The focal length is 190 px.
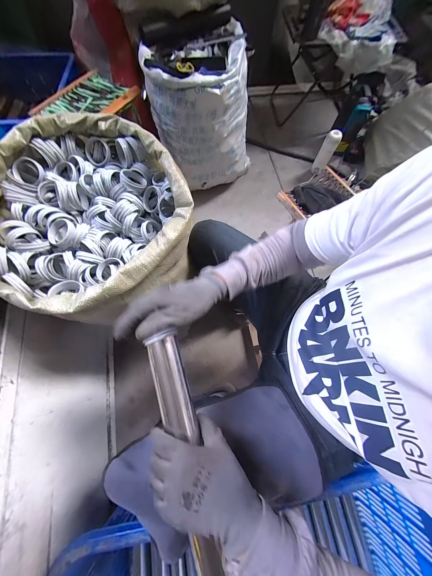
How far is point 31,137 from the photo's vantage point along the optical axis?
16.23 inches

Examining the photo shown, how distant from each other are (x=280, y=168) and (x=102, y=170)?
103.3cm

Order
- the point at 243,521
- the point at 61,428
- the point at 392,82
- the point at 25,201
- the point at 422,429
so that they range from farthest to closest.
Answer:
1. the point at 392,82
2. the point at 61,428
3. the point at 25,201
4. the point at 243,521
5. the point at 422,429

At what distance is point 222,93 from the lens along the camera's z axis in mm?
680

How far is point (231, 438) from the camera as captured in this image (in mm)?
357

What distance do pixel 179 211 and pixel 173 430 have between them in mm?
396

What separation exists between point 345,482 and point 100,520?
58.6cm

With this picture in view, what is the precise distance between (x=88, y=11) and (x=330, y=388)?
1459 millimetres

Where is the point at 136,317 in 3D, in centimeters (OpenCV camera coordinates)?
(-11.8, 4.3, 28.8)

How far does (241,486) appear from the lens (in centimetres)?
24.2

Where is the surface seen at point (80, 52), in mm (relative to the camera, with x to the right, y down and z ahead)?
(-612, -1068, 879)

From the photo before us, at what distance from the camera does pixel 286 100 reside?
4.198 ft

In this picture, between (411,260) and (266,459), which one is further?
(266,459)

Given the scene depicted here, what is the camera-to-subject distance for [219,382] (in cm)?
81.0

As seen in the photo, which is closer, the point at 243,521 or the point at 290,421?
the point at 243,521

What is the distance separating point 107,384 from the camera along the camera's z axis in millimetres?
706

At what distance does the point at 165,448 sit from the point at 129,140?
1.965ft

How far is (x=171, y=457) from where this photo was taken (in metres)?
0.257

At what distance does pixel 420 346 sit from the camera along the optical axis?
19.1 cm

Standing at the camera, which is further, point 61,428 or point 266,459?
point 61,428

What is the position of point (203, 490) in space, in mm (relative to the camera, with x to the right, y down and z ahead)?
(-15, 243, 232)

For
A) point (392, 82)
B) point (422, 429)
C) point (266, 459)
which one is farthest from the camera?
point (392, 82)

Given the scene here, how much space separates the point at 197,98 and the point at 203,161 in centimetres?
20.1
